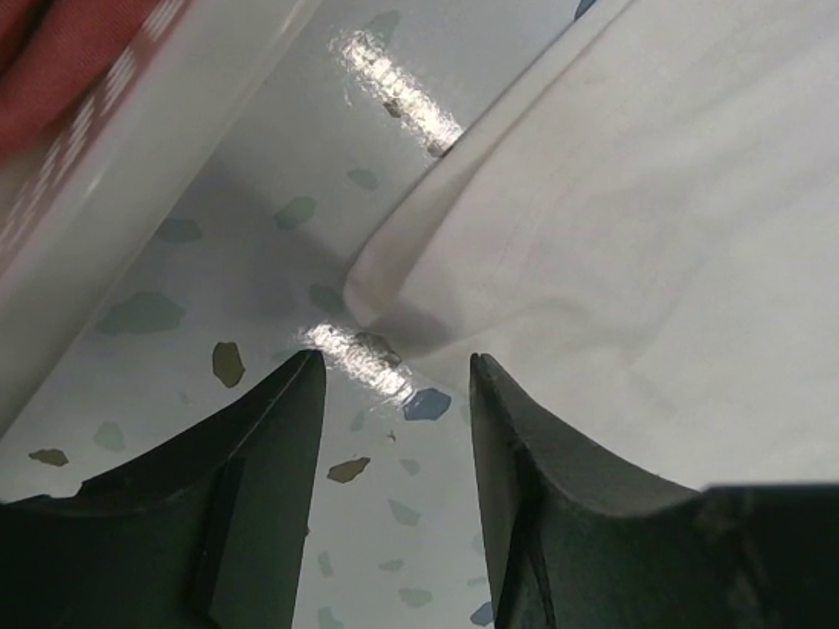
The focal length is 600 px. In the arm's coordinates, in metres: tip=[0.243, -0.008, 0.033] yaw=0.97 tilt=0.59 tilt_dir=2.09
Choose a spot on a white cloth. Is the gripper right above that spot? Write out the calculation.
White cloth: pixel (665, 230)
Where the gripper would land: (373, 324)
Gap right in the picture ≈ 0.096 m
Gap up in the picture ≈ 0.022 m
Picture right, in the arm's axes = (cos(yaw), sin(yaw)) = (cos(0.97), sin(0.97)) = (0.565, 0.825)
Picture up, in the arm's axes = (-sin(yaw), cos(yaw)) = (-0.825, 0.565)
Move = gap right · picture right + gap up · picture up = 0.096 · (0.565, 0.825) + 0.022 · (-0.825, 0.565) = (0.036, 0.092) m
Target = tip + move = (0.243, -0.008) + (0.036, 0.092) = (0.279, 0.084) m
Length of the move = √(0.036² + 0.092²) = 0.099 m
Lined up (within 0.02 m)? 0.099 ≥ 0.02, so no
